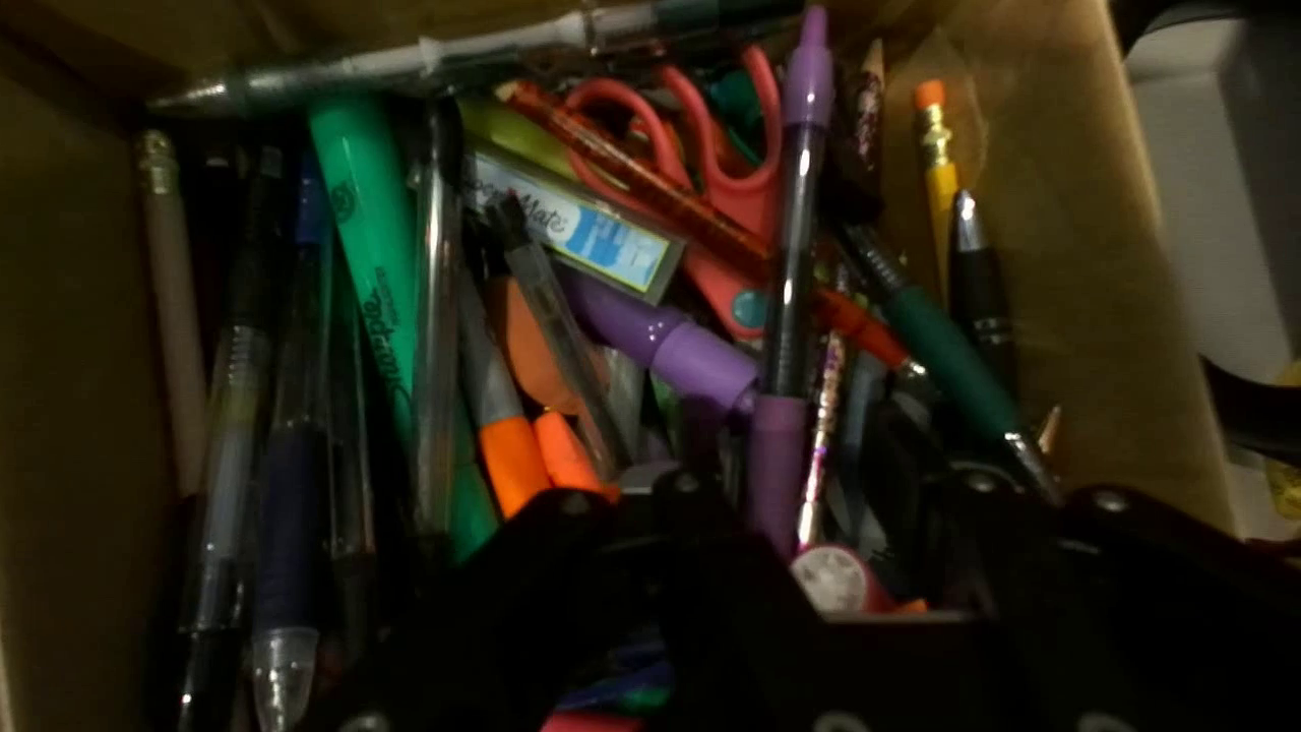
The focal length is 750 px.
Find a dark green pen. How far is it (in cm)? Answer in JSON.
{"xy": [937, 344], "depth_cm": 16.2}
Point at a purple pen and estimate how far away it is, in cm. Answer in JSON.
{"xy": [688, 357], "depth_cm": 17.0}
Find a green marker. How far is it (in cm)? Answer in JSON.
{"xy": [350, 125], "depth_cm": 16.8}
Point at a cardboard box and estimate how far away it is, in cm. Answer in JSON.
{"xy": [1023, 57], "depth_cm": 16.1}
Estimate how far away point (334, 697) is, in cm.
8.3
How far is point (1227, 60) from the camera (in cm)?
27.3
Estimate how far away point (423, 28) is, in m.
0.159
